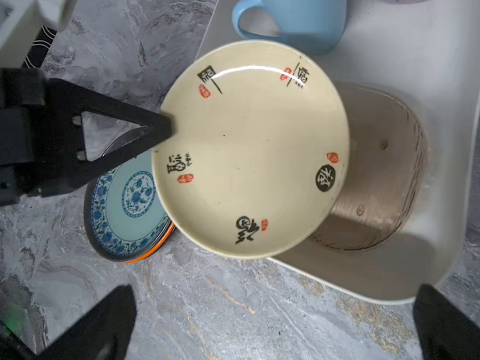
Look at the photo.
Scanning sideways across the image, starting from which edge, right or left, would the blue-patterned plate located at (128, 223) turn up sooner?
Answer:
left
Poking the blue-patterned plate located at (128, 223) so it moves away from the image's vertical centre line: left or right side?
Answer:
right
